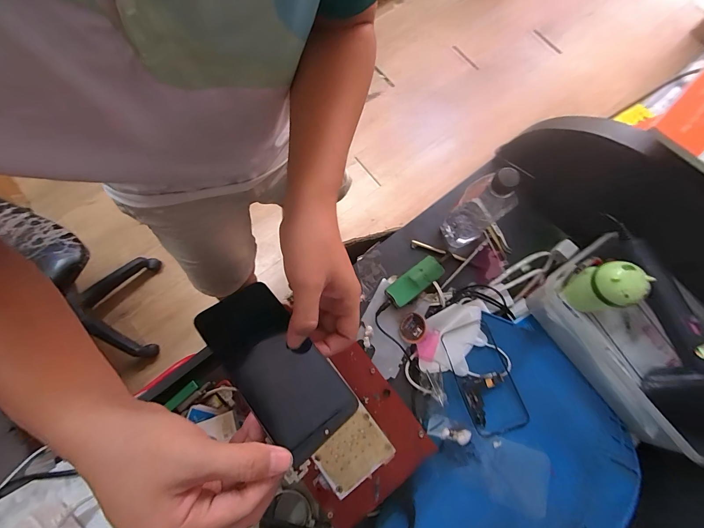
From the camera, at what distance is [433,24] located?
5.558 feet

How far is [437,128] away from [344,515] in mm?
1630

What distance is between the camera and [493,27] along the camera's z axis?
165.3 cm

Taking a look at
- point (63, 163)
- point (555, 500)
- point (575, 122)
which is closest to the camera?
point (63, 163)

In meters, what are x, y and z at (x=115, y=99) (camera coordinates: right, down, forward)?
(-0.194, -0.135, 0.261)

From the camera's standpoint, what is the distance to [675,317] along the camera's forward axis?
15.00 inches

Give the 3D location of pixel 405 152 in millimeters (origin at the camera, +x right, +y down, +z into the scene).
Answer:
(271, -563, 1602)

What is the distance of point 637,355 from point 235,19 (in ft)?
1.947

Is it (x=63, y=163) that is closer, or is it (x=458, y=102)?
(x=63, y=163)

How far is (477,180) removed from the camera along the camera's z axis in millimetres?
446

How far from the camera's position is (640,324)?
43.9 cm

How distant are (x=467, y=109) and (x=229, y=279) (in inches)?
58.18

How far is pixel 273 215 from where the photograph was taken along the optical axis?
1394mm

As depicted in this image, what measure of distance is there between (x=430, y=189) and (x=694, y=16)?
1728 mm

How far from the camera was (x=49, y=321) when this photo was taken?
0.283 m

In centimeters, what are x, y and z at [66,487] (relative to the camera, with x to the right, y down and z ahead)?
(-36.6, 28.6, 40.6)

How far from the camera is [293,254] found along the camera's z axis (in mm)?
285

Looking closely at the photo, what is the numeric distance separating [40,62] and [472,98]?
69.59 inches

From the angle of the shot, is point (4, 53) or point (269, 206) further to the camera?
point (269, 206)

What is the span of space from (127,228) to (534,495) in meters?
1.662

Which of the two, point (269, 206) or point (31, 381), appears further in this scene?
point (269, 206)

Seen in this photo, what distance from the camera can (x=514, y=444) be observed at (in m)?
0.422

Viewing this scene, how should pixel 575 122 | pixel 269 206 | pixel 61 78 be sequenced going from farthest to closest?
pixel 269 206 > pixel 575 122 > pixel 61 78
